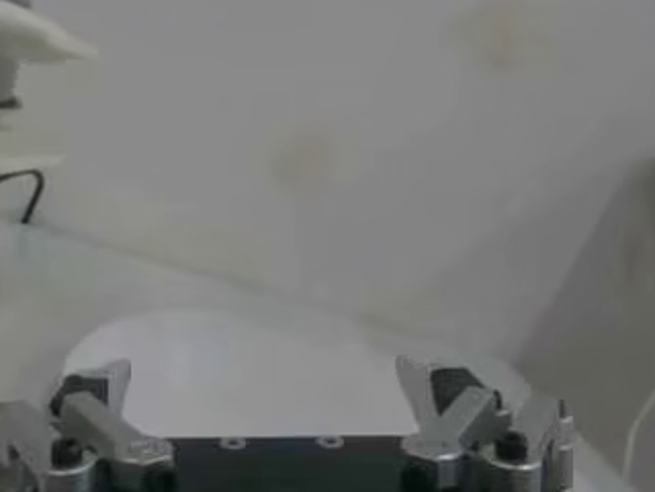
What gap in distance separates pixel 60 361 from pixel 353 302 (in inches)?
15.01

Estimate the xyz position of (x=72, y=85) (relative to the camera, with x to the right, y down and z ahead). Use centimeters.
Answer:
(-25.6, -16.1, 64.8)

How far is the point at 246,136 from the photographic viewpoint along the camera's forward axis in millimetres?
686

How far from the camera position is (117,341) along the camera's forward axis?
0.413m

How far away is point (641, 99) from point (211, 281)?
483 mm

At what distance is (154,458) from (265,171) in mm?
563

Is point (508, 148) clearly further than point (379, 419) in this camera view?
Yes

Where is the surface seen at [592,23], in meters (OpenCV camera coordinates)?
(0.266, -0.226, 0.719)

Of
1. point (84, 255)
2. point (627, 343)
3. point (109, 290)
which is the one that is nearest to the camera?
point (109, 290)

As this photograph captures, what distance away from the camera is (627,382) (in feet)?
2.651

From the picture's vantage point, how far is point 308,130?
69.5cm

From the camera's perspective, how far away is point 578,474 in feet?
1.616

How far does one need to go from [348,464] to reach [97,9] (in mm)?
600

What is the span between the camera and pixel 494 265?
0.756 meters

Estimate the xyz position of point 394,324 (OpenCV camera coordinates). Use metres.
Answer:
(0.068, 0.084, 0.748)

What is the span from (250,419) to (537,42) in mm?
506

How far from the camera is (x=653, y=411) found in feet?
2.661

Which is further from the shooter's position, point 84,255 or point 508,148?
point 508,148

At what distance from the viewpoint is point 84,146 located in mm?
661

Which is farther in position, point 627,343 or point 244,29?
point 627,343

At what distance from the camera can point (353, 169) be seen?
71.1cm

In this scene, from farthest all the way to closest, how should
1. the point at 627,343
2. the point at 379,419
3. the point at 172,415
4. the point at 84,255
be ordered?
1. the point at 627,343
2. the point at 84,255
3. the point at 379,419
4. the point at 172,415

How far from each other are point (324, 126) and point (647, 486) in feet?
1.788
